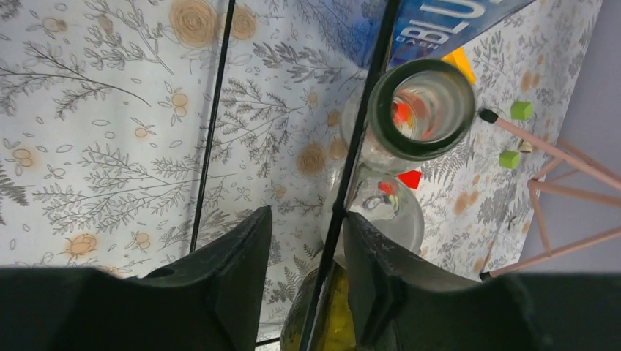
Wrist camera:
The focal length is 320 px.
**What's the distance from my viewpoint to the spot at 370,276, in cm? Reply in plain English.**
It's 8.1 centimetres away.

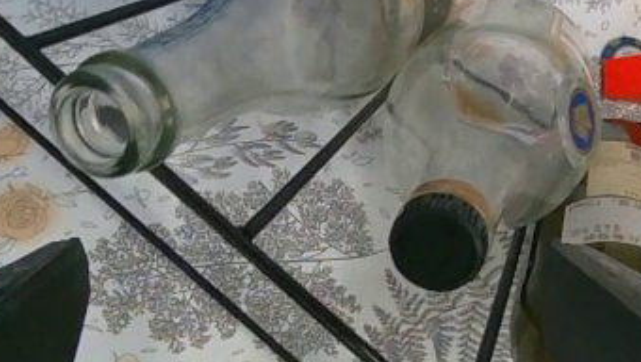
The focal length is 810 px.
**What's the distance from my viewpoint to the spot at 106,127, in cm? Reply in plain English.**
It's 19.6 centimetres away.

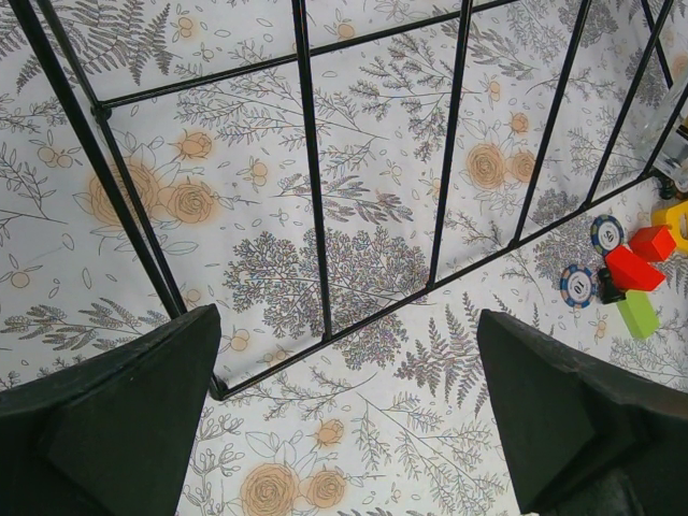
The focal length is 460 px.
**What's the distance from my viewpoint to the spot at 641,139, in cm? Reply in plain English.**
It's 45.6 centimetres away.

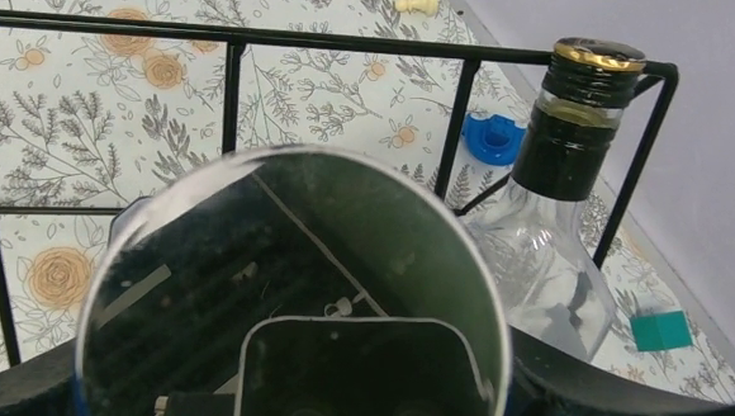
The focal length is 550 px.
**What's the distance from my viewpoint to the spot at 460,280, in cm? Reply in plain English.**
It's 9.3 centimetres away.

